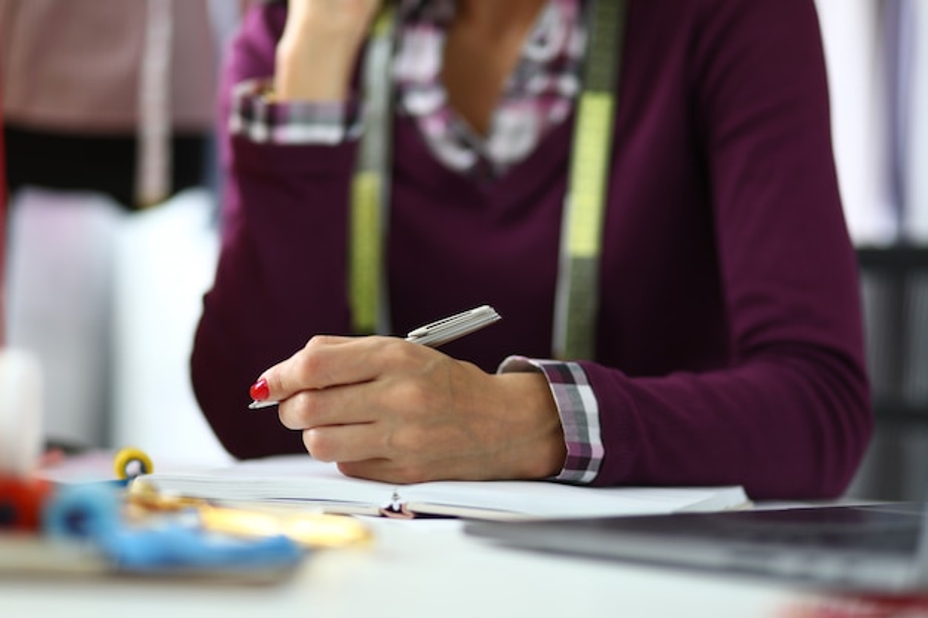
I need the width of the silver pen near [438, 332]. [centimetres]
1.1 cm.
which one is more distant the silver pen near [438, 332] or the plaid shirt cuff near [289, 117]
The plaid shirt cuff.
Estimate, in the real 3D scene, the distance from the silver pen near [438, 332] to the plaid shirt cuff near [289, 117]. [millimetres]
217 mm.
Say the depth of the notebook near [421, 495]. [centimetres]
88.0 cm.
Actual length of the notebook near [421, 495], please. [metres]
0.272 m.
